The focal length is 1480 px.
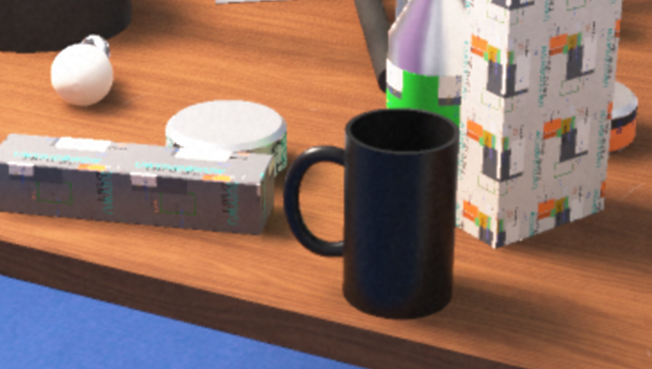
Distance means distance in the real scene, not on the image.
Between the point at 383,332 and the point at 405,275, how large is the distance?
0.035 m

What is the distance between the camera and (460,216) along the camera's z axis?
964mm

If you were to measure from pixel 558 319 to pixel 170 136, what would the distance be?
0.308m

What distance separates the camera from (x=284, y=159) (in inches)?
40.71

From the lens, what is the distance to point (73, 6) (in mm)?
1243

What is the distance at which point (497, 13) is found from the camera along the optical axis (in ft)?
2.894

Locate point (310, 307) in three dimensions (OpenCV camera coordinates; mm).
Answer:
(-9, 72, 877)

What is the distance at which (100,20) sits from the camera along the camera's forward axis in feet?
4.156

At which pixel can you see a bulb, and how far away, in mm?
[82, 72], 1117 mm

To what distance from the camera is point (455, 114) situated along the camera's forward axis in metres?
0.957

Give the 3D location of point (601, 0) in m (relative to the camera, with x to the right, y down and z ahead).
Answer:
(0.172, -0.114, 0.917)

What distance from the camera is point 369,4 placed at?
50.95 inches

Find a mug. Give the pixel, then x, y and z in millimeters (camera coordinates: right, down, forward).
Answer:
[389, 211], at (36, 15, 836)

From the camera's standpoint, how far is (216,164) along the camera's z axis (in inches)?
37.98
